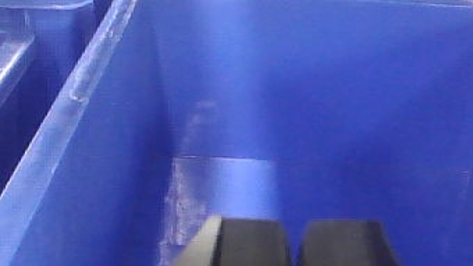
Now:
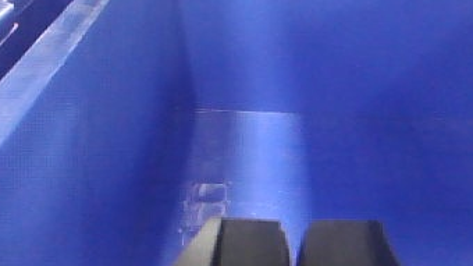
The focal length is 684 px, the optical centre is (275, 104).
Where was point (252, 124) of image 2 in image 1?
[227, 174]
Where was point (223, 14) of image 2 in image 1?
[201, 68]
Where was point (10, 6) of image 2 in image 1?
out of view
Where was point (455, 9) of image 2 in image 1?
[428, 68]
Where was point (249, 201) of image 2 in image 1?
hidden
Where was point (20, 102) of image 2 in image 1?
out of view
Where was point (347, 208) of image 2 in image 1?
out of view
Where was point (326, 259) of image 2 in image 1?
on the gripper
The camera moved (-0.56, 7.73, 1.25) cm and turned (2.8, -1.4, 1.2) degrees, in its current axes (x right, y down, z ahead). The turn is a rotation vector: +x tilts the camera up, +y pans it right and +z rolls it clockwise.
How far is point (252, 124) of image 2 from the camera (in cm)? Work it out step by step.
In image 1: (227, 174)
Lens distortion: small
Without the rotation = (227, 174) rotated by (-2.8, 1.4, -1.2) degrees = (245, 209)
Parallax in y = 209 - 124 = 85 px
Pixels from centre = 209 - 104 = 105 px
Depth = (focal length * move down - pixels from centre * move ahead) / parallax = (684 * 7.73 - 105 * 1.25) / 85 = (5287.32 - 131.25) / 85 = 5156.07 / 85 = 60.7 cm
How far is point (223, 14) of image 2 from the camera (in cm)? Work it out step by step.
In image 1: (201, 68)
Lens distortion: small
Without the rotation = (201, 68) rotated by (-2.8, 1.4, -1.2) degrees = (218, 103)
Parallax in y = 103 - 14 = 89 px
Pixels from centre = 103 - 104 = -1 px
Depth = (focal length * move down - pixels from centre * move ahead) / parallax = (684 * 7.73 - (-1) * 1.25) / 89 = (5287.32 - (-1.25)) / 89 = 5288.57 / 89 = 59.4 cm
